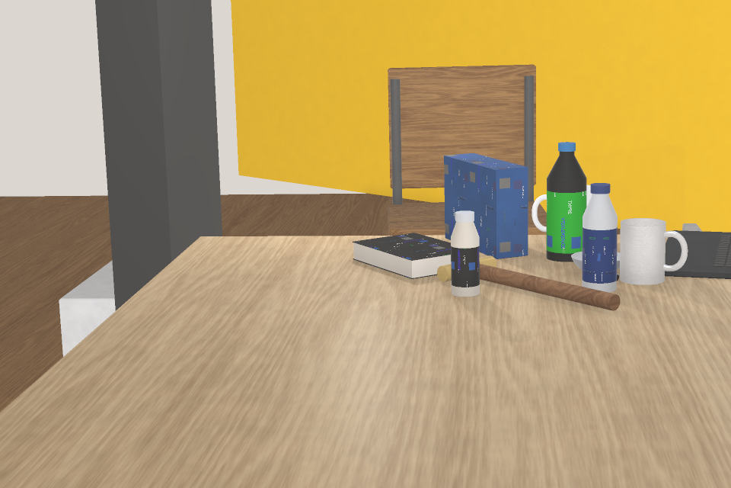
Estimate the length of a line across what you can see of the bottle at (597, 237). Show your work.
Real size ≈ 5.2 cm
Endpoints: (582, 237), (616, 237)
Size in the image = 616 - 582 = 34 px
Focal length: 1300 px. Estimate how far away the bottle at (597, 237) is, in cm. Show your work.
Depth = focal length × real size / size in the image = 1300 × 5.2 / 34 = 198.8 cm
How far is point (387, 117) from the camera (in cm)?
659.5
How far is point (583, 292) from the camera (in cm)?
194.3
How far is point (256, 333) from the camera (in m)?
1.842
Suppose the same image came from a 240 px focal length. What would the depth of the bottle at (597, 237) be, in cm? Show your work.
Depth = focal length × real size / size in the image = 240 × 5.2 / 34 = 36.7 cm
